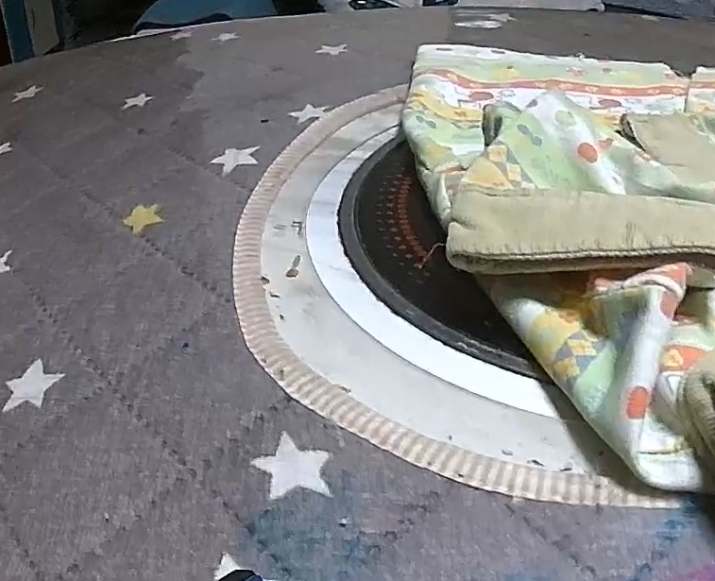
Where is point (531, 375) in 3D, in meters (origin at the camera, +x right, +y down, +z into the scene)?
(0.054, 0.026, 0.212)

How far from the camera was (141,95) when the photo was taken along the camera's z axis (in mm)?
446

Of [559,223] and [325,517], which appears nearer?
[325,517]

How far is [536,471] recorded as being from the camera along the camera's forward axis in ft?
0.587

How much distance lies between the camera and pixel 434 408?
203 millimetres

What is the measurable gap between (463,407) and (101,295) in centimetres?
15.0

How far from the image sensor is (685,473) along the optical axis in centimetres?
16.5

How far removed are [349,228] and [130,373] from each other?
110 millimetres

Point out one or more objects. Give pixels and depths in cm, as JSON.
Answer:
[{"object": "dark round hotplate", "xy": [398, 274], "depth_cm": 26.2}, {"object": "table", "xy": [20, 274], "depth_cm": 28.6}]

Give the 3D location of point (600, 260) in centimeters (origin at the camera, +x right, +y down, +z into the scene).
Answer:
(7.4, -1.1, 20.8)

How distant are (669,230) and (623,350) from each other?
4.7 cm

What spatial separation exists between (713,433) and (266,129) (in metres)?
0.282

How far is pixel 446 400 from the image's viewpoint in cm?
20.7

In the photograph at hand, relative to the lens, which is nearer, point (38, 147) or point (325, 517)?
point (325, 517)

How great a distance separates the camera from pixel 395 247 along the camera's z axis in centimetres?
27.6

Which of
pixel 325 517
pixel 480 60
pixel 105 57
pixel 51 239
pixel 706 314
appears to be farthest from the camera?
pixel 105 57

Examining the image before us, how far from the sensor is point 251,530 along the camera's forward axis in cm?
17.2

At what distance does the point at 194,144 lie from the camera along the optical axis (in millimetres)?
368
